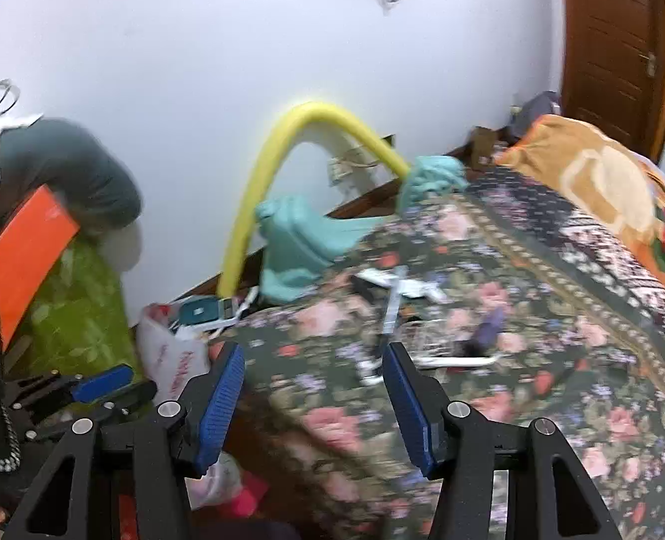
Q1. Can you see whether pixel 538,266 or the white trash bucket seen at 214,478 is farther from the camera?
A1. white trash bucket seen at 214,478

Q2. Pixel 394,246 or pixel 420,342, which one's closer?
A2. pixel 420,342

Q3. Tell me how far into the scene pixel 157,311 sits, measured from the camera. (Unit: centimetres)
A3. 73.1

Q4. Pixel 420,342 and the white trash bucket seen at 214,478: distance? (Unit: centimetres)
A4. 48.8

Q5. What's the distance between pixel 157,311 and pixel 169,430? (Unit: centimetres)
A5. 79.6

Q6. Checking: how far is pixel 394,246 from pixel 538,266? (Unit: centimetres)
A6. 23.2

